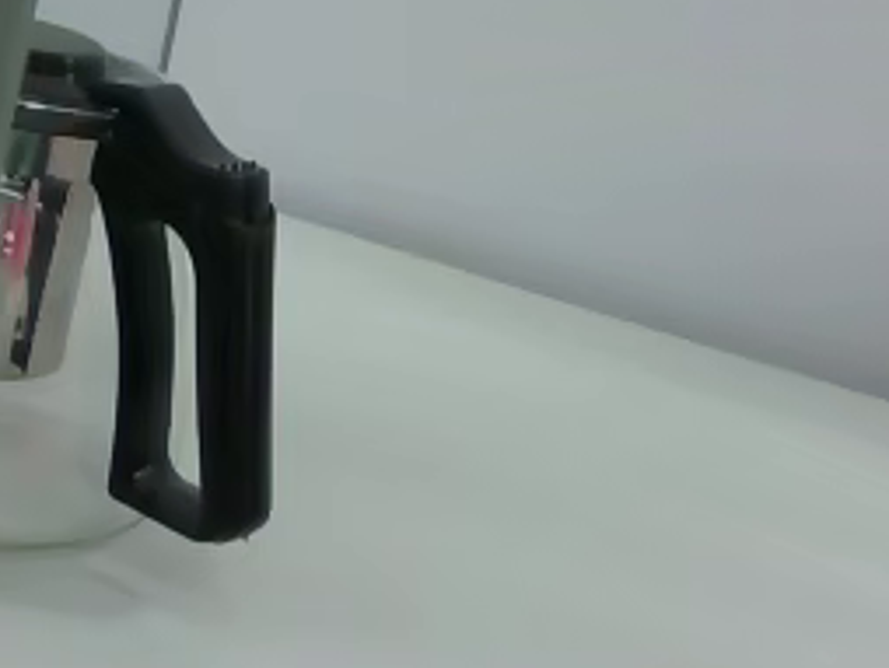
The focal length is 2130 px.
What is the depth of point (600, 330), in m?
0.841
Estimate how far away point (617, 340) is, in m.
0.829
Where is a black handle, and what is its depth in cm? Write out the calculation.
Pixel: (166, 176)
Endpoints: (180, 90), (201, 541)
Span in the image = √((201 - 180)² + (541 - 90)²) = 451 px
Physical span ≈ 10.7 cm
Depth = focal length · physical span / span in the image = 2130 · 10.7 / 451 = 50.5 cm
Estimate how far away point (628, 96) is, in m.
0.862
